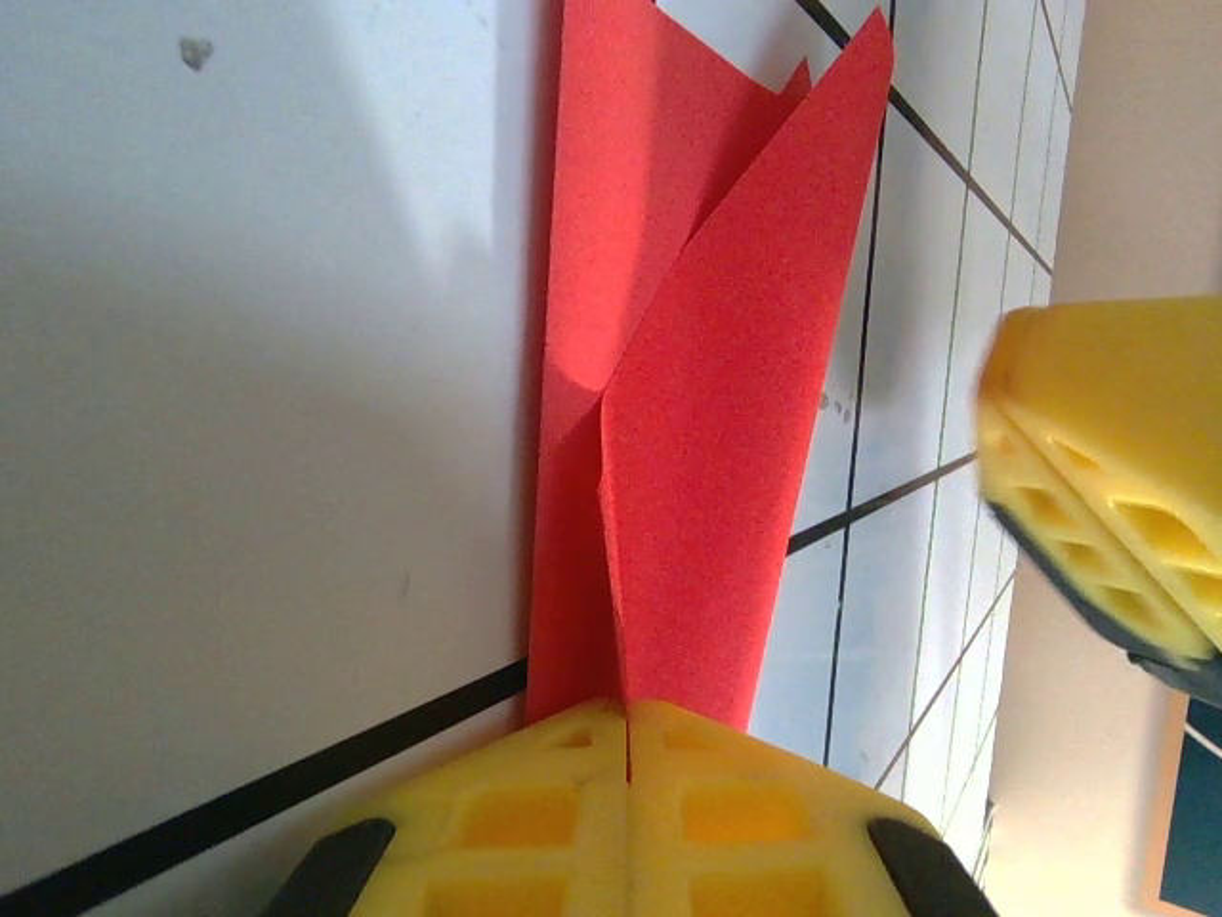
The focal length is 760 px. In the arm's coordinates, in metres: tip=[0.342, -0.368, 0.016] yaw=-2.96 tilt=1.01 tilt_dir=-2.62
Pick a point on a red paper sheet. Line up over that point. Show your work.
Red paper sheet: pixel (701, 430)
Going straight down, the gripper lands at: (568, 720)
Error right in the picture ≈ 0.024 m
Error up in the picture ≈ 0.035 m
Picture right, in the arm's axes = (cos(yaw), sin(yaw)) = (cos(-2.96), sin(-2.96)) = (-0.984, -0.181)
Picture up, in the arm's axes = (-sin(yaw), cos(yaw)) = (0.181, -0.984)
Move = error right · picture right + error up · picture up = 0.024 · (-0.984, -0.181) + 0.035 · (0.181, -0.984) = (-0.017, -0.039) m
Goal = tip + move = (0.342, -0.368) + (-0.017, -0.039) = (0.325, -0.407) m
Length of the move = √((-0.017)² + (-0.039)²) = 0.043 m
Lined up before moving (within 0.02 m)? 0.043 ≥ 0.02, so no
